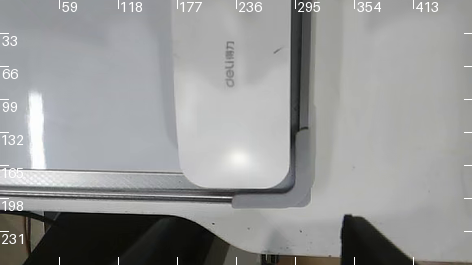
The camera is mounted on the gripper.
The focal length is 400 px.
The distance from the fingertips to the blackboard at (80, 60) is 18.4 centimeters.
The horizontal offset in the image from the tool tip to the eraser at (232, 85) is 1.1 centimeters left.
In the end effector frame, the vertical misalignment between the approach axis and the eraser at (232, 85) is 2.3 centimeters up.
